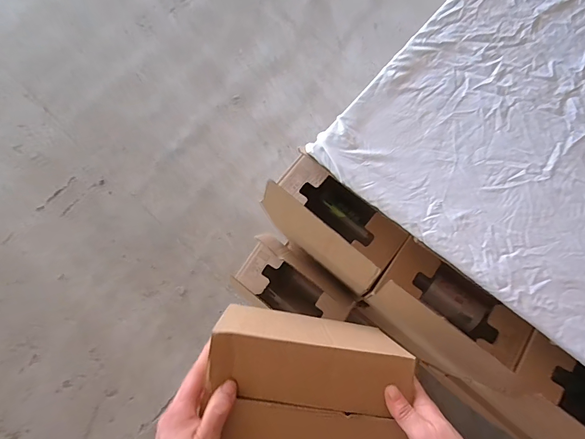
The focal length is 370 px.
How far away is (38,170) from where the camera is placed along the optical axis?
143.6 centimetres

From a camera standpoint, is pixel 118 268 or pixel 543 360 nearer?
pixel 543 360

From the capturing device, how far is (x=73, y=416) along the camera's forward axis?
1.217 m

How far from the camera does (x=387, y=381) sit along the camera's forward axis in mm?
391

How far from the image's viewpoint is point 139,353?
4.010ft

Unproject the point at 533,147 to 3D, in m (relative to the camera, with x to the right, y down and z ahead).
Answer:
(0.370, -0.110, 0.526)

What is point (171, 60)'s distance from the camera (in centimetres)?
150.3

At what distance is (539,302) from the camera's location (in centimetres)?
46.4

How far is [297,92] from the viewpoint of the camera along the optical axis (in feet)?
4.672

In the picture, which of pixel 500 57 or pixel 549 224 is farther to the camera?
pixel 500 57

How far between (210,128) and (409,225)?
3.496ft

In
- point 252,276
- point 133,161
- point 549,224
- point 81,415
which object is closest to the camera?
point 549,224

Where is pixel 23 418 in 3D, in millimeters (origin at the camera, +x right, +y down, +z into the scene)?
(-824, 616, 1236)

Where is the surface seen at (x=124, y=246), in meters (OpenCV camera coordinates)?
(-0.569, 0.094, 1.337)

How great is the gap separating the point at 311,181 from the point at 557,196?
377 millimetres

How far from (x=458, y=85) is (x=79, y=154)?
1.362 m

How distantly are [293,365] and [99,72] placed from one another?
1.529 m

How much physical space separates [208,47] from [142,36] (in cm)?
27.0

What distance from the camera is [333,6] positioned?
153.8cm

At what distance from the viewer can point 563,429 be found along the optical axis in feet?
1.527

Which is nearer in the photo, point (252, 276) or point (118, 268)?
point (252, 276)

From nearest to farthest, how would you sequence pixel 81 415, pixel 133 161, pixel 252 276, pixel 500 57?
pixel 500 57 → pixel 252 276 → pixel 81 415 → pixel 133 161

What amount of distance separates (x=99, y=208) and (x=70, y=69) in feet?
1.947
